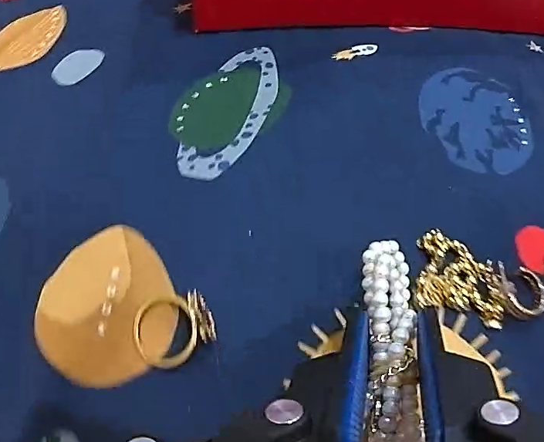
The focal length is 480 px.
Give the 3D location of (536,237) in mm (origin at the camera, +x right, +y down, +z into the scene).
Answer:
(93, 7, 150)

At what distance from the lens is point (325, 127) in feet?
0.563

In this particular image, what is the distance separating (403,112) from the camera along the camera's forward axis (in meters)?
0.177

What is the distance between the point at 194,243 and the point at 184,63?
87 millimetres

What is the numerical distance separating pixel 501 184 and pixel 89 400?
0.157 m

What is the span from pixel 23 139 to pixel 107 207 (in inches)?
2.18

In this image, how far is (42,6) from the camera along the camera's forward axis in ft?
0.734

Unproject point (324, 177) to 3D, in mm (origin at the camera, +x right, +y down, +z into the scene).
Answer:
(18, -15, 160)

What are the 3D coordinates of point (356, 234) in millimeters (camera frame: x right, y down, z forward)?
(27, 4, 149)

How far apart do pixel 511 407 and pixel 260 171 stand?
0.112 meters

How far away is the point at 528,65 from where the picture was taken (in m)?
0.200

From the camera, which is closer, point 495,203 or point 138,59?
point 495,203

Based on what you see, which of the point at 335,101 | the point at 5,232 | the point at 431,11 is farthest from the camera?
the point at 431,11

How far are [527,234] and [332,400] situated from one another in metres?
0.106

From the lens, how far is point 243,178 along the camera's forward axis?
15.9 cm

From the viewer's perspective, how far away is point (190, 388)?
0.123 metres

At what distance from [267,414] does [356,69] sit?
0.488 feet

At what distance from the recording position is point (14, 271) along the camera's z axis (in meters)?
0.139

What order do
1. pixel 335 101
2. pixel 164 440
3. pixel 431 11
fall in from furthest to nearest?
1. pixel 431 11
2. pixel 335 101
3. pixel 164 440

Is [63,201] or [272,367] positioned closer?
[272,367]

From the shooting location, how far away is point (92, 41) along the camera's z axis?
0.665ft

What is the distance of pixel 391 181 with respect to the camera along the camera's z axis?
0.160 meters

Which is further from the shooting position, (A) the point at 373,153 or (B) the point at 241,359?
(A) the point at 373,153
